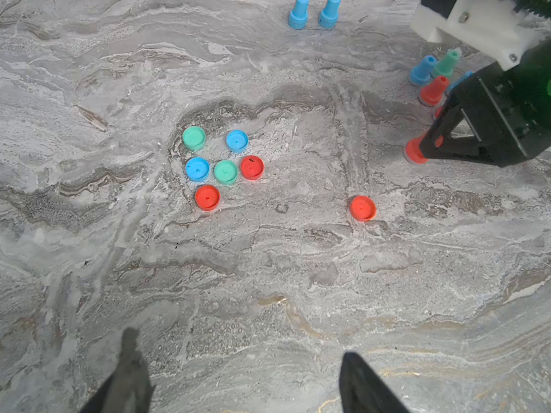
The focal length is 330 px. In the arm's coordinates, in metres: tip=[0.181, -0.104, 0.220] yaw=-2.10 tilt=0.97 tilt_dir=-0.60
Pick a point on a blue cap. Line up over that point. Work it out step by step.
Blue cap: at (236, 140)
Where the gripper would land: (220, 374)
Error right in the image ≈ 0.011 m
Error up in the image ≈ 0.227 m
Image right, in the arm's axes = (cos(yaw), sin(yaw)) = (cos(-2.10), sin(-2.10)) = (-0.505, -0.863)
Image up, in the arm's axes = (-sin(yaw), cos(yaw)) = (0.863, -0.505)
Move = error right × image right + error up × image up = 0.011 × (-0.505, -0.863) + 0.227 × (0.863, -0.505) = (0.190, -0.124) m
New position = tip + move = (0.181, -0.104) + (0.190, -0.124) = (0.371, -0.228) m
Length of the move = √(0.190² + (-0.124)²) = 0.227 m
Lined up before moving (within 0.02 m)? 0.227 ≥ 0.02, so no
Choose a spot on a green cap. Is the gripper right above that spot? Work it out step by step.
Green cap: at (194, 136)
Where the gripper would land: (220, 374)
Error right in the image ≈ -0.038 m
Error up in the image ≈ 0.230 m
Image right, in the arm's axes = (cos(yaw), sin(yaw)) = (cos(-2.10), sin(-2.10)) = (-0.505, -0.863)
Image up, in the arm's axes = (-sin(yaw), cos(yaw)) = (0.863, -0.505)
Move = error right × image right + error up × image up = -0.038 × (-0.505, -0.863) + 0.230 × (0.863, -0.505) = (0.218, -0.083) m
New position = tip + move = (0.181, -0.104) + (0.218, -0.083) = (0.399, -0.187) m
Length of the move = √(0.218² + (-0.083)²) = 0.233 m
Lined up (within 0.02 m)? 0.233 ≥ 0.02, so no
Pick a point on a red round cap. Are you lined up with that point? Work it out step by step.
Red round cap: at (252, 166)
Where the gripper would land: (220, 374)
Error right in the image ≈ 0.030 m
Error up in the image ≈ 0.195 m
Image right, in the arm's axes = (cos(yaw), sin(yaw)) = (cos(-2.10), sin(-2.10)) = (-0.505, -0.863)
Image up, in the arm's axes = (-sin(yaw), cos(yaw)) = (0.863, -0.505)
Move = error right × image right + error up × image up = 0.030 × (-0.505, -0.863) + 0.195 × (0.863, -0.505) = (0.153, -0.124) m
New position = tip + move = (0.181, -0.104) + (0.153, -0.124) = (0.334, -0.228) m
Length of the move = √(0.153² + (-0.124)²) = 0.197 m
Lined up (within 0.02 m)? 0.197 ≥ 0.02, so no
